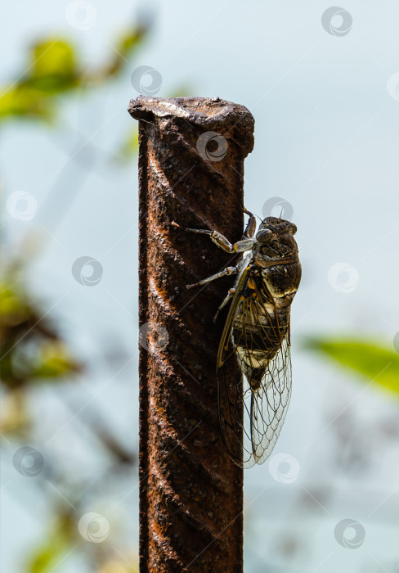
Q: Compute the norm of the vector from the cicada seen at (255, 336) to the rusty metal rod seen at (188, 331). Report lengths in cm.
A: 3.1 centimeters.
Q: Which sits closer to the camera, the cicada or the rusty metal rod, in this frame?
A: The rusty metal rod.
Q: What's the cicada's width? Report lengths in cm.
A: 1.1 centimeters.
